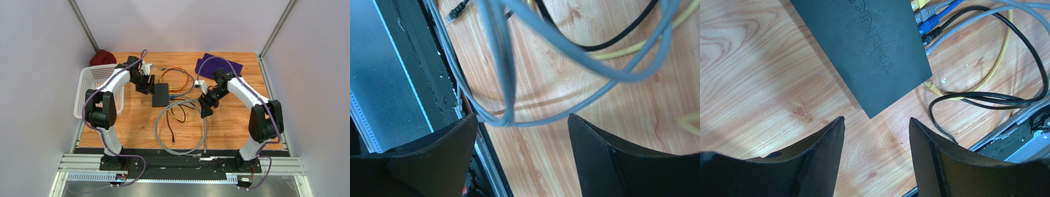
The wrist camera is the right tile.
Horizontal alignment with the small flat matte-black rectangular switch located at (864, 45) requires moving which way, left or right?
left
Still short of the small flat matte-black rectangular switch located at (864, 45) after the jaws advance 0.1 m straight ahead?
no
